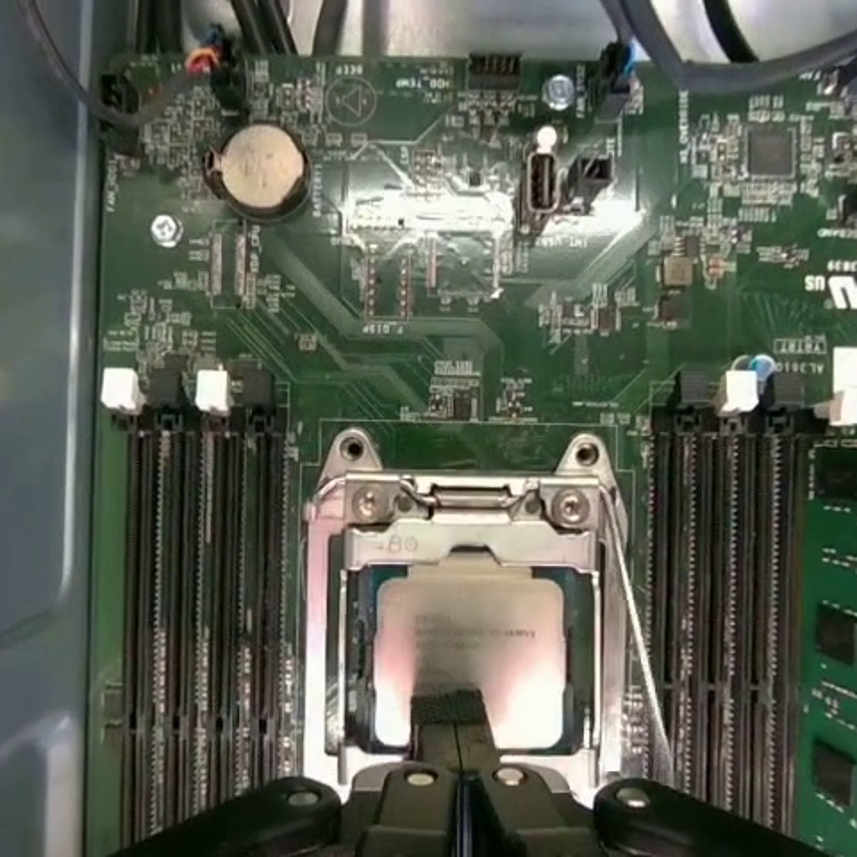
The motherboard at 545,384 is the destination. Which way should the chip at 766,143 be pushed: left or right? Left
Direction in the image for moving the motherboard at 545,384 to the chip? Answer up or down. Up
